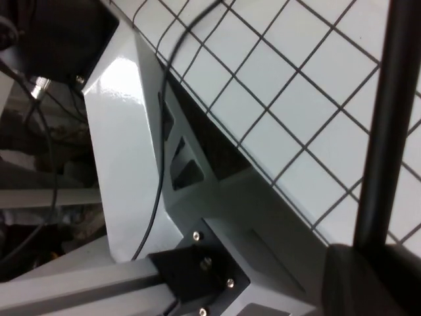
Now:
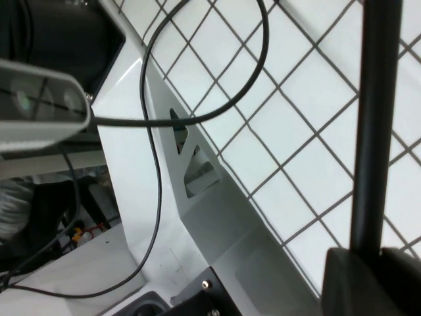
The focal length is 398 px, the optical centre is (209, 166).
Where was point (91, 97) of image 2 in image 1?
[82, 81]
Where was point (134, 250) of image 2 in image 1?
[118, 255]
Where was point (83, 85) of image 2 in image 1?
[76, 66]
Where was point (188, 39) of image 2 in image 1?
[176, 14]
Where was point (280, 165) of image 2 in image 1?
[266, 107]
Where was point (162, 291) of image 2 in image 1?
hidden
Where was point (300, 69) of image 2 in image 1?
[280, 17]
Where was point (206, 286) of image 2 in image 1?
[197, 237]
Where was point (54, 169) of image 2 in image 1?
[30, 205]
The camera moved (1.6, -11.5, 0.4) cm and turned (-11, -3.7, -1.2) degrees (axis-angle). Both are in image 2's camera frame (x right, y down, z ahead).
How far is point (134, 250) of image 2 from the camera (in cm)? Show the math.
Match in image 1: (118, 255)
Lens distortion: small
With the camera's turn undone = (118, 255) rotated by (11, 3.7, 1.2) degrees = (146, 175)
Parallax in y = 175 − 250 = -75 px
Pixels from centre = 175 − 166 = 9 px
Depth = (focal length × move down − pixels from centre × move ahead) / parallax = (398 × (-11.5) − 9 × 0.4) / (-75) = (-4577 − 3.6) / (-75) = -4580.6 / (-75) = 61.1 cm
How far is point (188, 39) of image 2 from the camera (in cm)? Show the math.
Match in image 1: (176, 14)
Lens distortion: small
With the camera's turn undone = (176, 14) rotated by (11, 3.7, 1.2) degrees = (204, -82)
Parallax in y = -82 − 39 = -121 px
Pixels from centre = -82 − 166 = -248 px
Depth = (focal length × move down − pixels from centre × move ahead) / parallax = (398 × (-11.5) − (-248) × 0.4) / (-121) = (-4577 − (-99.2)) / (-121) = -4477.8 / (-121) = 37.0 cm
